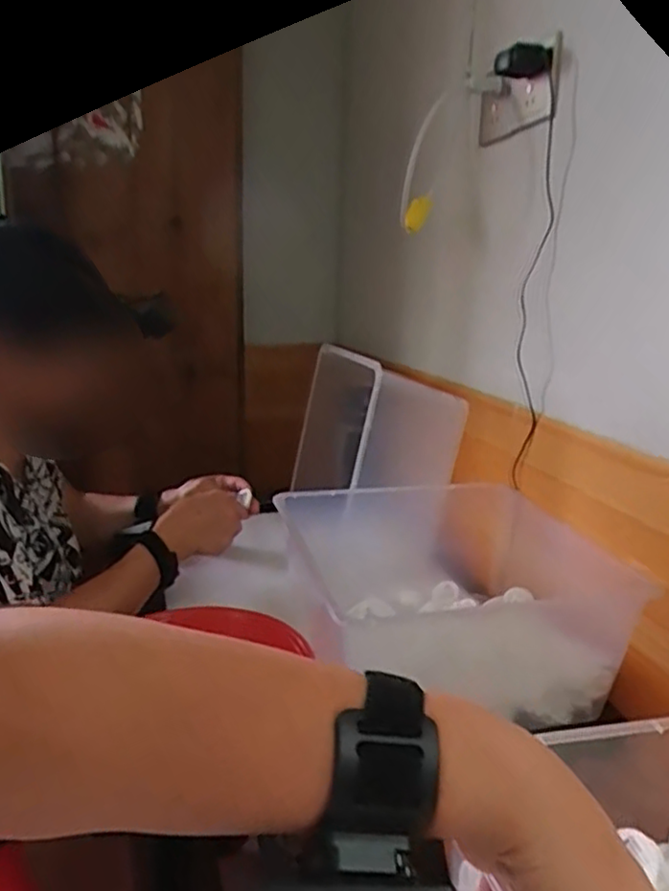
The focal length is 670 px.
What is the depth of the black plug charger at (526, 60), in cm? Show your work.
Edge pixels: (494, 59), (552, 63)
Actual span ≈ 6.6 cm
Span in the image = √((552 - 494)² + (63 - 59)²) = 58 px
Depth = focal length · actual span / span in the image = 670 · 6.6 / 58 = 76.2 cm
